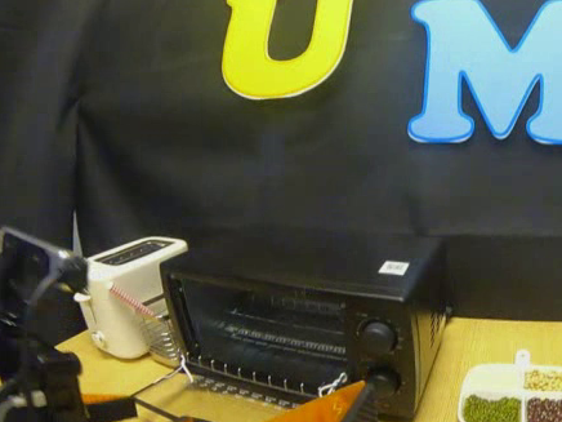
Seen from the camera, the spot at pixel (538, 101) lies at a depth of 22 inches.
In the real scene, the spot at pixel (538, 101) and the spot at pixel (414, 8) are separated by 12 inches, point to point.
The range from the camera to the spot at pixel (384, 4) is 26 inches.
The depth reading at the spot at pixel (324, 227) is 30 inches.
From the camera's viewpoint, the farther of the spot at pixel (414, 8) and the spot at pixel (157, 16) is the spot at pixel (157, 16).
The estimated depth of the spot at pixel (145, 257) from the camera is 27 inches.
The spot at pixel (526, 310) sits 24 inches from the camera.
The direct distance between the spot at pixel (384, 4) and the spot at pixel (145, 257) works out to 25 inches.
